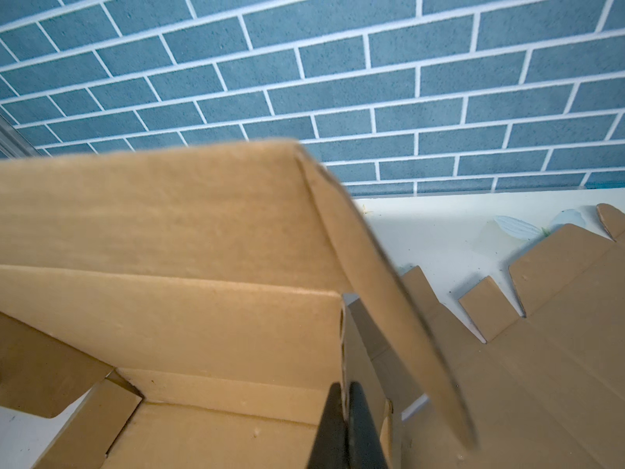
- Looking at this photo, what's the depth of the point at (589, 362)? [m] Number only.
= 0.206
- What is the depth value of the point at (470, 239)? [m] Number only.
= 0.337
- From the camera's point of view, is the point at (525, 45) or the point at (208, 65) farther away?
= point at (208, 65)
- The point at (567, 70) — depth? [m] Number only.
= 0.290
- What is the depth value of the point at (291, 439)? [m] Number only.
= 0.236
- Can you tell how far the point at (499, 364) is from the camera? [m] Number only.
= 0.228
